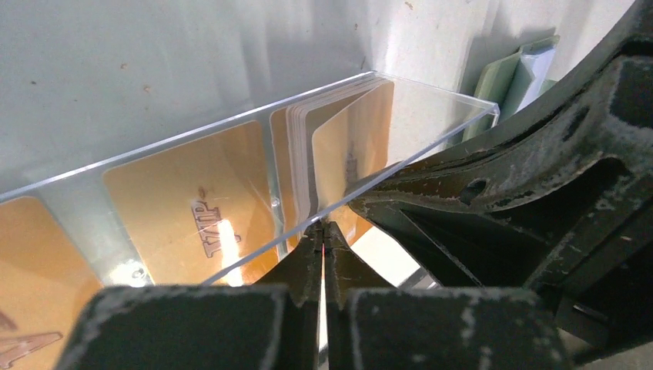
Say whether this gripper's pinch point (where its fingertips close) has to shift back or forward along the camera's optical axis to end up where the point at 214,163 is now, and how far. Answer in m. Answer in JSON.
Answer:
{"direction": "back", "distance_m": 0.027}

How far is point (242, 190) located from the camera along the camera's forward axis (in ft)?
0.440

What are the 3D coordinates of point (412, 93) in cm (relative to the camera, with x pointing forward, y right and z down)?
(16.2, 4.1, -4.5)

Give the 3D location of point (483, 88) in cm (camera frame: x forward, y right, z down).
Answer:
(22.2, 10.4, -6.5)

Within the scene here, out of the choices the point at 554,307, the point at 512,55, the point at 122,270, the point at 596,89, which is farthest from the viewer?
the point at 512,55

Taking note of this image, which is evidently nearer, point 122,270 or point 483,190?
point 483,190

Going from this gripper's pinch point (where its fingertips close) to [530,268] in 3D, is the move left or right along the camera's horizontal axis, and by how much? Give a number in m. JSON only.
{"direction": "right", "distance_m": 0.060}

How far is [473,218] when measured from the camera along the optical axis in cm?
10.4

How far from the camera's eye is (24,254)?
93mm

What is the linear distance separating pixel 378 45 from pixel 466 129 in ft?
0.377

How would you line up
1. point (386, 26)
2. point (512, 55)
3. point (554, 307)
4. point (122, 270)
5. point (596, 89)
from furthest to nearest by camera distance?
1. point (512, 55)
2. point (386, 26)
3. point (122, 270)
4. point (554, 307)
5. point (596, 89)

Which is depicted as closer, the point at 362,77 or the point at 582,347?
the point at 582,347

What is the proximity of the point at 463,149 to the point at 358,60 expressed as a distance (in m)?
0.067

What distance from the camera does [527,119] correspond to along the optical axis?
9.3 cm

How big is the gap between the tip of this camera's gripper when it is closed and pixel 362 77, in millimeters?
73

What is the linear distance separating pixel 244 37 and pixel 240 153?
0.135ft

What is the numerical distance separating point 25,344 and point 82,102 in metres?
0.078

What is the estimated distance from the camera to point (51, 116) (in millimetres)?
86

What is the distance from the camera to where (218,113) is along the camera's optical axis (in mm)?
117

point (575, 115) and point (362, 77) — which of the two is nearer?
point (575, 115)

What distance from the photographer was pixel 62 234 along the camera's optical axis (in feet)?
0.322

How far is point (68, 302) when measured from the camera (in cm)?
10.6

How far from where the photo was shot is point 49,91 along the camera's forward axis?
0.083 meters

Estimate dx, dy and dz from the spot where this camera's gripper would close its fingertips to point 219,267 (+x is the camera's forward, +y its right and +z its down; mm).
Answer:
(-9, -45, 16)

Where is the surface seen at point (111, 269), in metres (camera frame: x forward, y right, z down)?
(0.111, -0.074, 0.028)

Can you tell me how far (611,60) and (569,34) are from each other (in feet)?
1.155

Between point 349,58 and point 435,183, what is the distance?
0.072 metres
